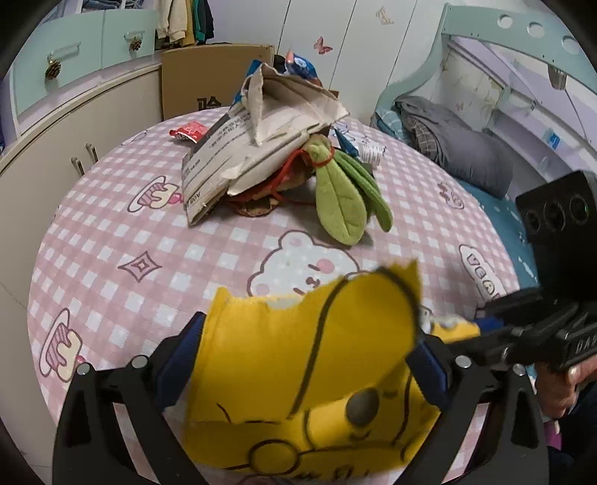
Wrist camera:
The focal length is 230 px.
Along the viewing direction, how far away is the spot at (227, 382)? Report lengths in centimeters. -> 9.4 cm.
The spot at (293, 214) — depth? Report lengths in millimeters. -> 184 mm.
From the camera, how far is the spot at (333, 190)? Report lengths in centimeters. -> 14.9 cm.
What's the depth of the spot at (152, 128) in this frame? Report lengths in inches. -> 10.3 in.
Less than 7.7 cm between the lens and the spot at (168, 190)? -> No.
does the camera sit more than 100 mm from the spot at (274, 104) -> Yes.
